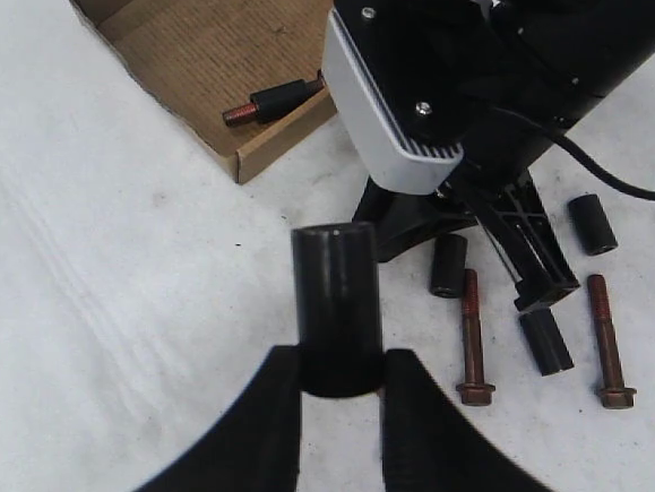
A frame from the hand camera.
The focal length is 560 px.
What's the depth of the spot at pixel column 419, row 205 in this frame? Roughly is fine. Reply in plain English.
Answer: The camera is separated from the spot at pixel column 419, row 205 by 25 centimetres.
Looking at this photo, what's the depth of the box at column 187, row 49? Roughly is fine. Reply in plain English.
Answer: The estimated depth of the box at column 187, row 49 from the camera is 35 centimetres.
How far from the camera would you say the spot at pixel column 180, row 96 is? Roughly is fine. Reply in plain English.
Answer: The spot at pixel column 180, row 96 lies at roughly 34 centimetres from the camera.
